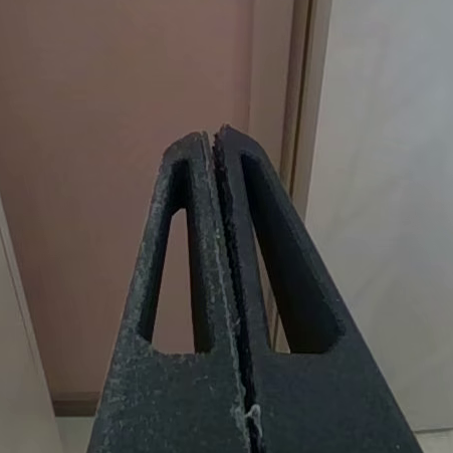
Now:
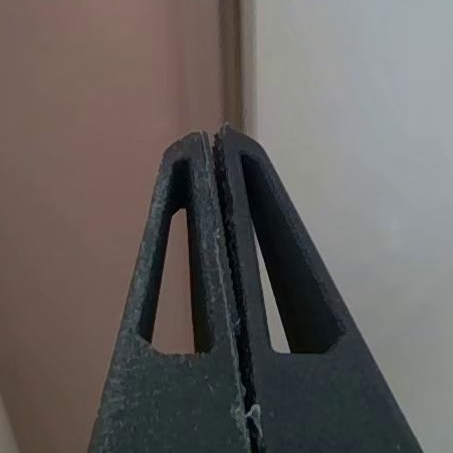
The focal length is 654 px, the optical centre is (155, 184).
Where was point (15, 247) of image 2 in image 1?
[50, 155]
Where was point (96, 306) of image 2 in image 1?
[129, 226]
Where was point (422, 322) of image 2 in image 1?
out of view
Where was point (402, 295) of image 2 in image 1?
out of view
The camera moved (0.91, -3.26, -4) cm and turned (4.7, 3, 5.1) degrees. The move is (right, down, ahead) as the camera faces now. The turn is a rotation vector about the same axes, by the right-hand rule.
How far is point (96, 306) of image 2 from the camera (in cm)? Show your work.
Match in image 1: (129, 226)
Lens distortion: small
With the camera's turn undone = (129, 226) rotated by (-4.7, -3, -5.1) degrees = (101, 284)
Disparity in y = 284 - 306 = -22 px
Pixels from centre = 284 - 184 = 100 px
Depth = (focal length × move down - pixels from centre × move ahead) / disparity = (654 × (-3.26) - 100 × (-4)) / (-22) = (-2132.04 - (-400)) / (-22) = -1732.04 / (-22) = 78.7 cm
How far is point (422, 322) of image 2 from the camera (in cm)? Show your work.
Match in image 1: out of view, so can't triangulate
Depth by eye ≈ 73.1 cm
